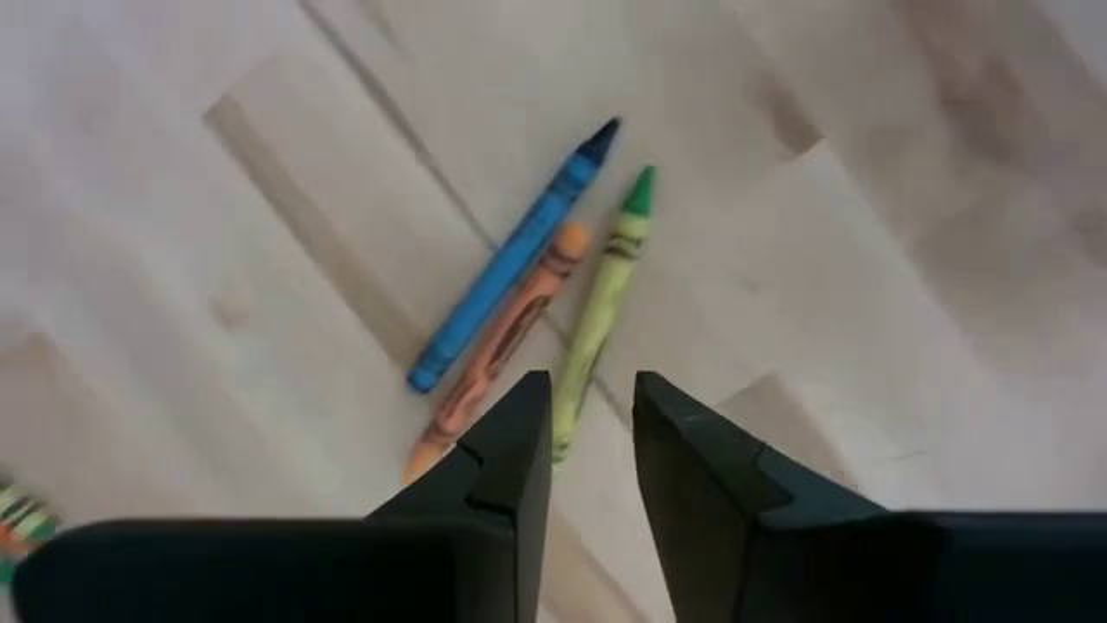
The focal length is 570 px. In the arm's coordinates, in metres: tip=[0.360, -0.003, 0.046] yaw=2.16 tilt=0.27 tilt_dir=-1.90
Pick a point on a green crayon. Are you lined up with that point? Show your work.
Green crayon: pixel (604, 303)
Spot straight below the gripper: (619, 349)
Gap right in the picture: about -0.004 m
Gap up in the picture: about 0.014 m
Picture right, in the arm's axes = (cos(yaw), sin(yaw)) = (cos(2.16), sin(2.16)) = (-0.556, 0.831)
Picture up, in the arm's axes = (-sin(yaw), cos(yaw)) = (-0.831, -0.556)
Move = gap right * picture right + gap up * picture up = -0.004 * (-0.556, 0.831) + 0.014 * (-0.831, -0.556) = (-0.009, -0.011) m
Goal = tip + move = (0.360, -0.003) + (-0.009, -0.011) = (0.351, -0.014) m
Distance to move = sqrt((-0.009)^2 + (-0.011)^2) = 0.014 m
Lined up (within 0.02 m)? 0.014 < 0.02, so yes
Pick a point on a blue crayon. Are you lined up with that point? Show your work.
Blue crayon: pixel (504, 260)
Spot straight below the gripper: (619, 349)
Gap right in the picture: about -0.031 m
Gap up in the picture: about 0.026 m
Picture right, in the arm's axes = (cos(yaw), sin(yaw)) = (cos(2.16), sin(2.16)) = (-0.556, 0.831)
Picture up, in the arm's axes = (-sin(yaw), cos(yaw)) = (-0.831, -0.556)
Move = gap right * picture right + gap up * picture up = -0.031 * (-0.556, 0.831) + 0.026 * (-0.831, -0.556) = (-0.004, -0.040) m
Goal = tip + move = (0.360, -0.003) + (-0.004, -0.040) = (0.356, -0.043) m
Distance to move = sqrt((-0.004)^2 + (-0.040)^2) = 0.040 m
Lined up (within 0.02 m)? 0.040 >= 0.02, so no
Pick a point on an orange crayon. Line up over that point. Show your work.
Orange crayon: pixel (502, 346)
Spot straight below the gripper: (619, 349)
Gap right in the picture: about -0.032 m
Gap up in the picture: about 0.001 m
Picture right, in the arm's axes = (cos(yaw), sin(yaw)) = (cos(2.16), sin(2.16)) = (-0.556, 0.831)
Picture up, in the arm's axes = (-sin(yaw), cos(yaw)) = (-0.831, -0.556)
Move = gap right * picture right + gap up * picture up = -0.032 * (-0.556, 0.831) + 0.001 * (-0.831, -0.556) = (0.017, -0.027) m
Goal = tip + move = (0.360, -0.003) + (0.017, -0.027) = (0.377, -0.030) m
Distance to move = sqrt(0.017^2 + (-0.027)^2) = 0.032 m
Lined up already (within 0.02 m)? 0.032 >= 0.02, so no
